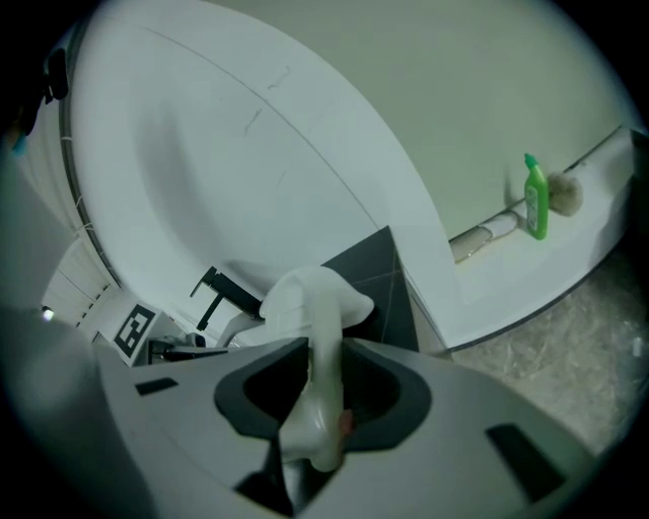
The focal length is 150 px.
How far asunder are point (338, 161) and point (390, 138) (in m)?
0.08

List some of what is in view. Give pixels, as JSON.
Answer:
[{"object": "soap dish", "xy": [312, 341]}]

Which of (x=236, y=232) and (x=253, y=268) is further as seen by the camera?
(x=253, y=268)

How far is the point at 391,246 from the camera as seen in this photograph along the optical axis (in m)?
0.19

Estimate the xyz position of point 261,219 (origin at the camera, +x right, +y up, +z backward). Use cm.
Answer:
(-12.0, 7.4, -26.9)

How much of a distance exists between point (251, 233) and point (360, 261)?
22.1cm

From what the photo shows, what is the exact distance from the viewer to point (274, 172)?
0.693 ft

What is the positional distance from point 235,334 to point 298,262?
0.36 m

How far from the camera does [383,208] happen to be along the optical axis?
0.22m

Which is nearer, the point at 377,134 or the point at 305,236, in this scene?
the point at 377,134

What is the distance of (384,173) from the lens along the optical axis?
18.5cm

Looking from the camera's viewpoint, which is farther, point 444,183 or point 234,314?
point 234,314

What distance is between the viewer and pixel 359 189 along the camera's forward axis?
0.21 metres

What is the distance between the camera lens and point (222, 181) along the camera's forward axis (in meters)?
0.23

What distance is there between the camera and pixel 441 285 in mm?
285

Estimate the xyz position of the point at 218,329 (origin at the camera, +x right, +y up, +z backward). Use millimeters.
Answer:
(-691, -458, -819)

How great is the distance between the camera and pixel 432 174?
29.7 centimetres

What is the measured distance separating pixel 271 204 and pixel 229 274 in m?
0.27
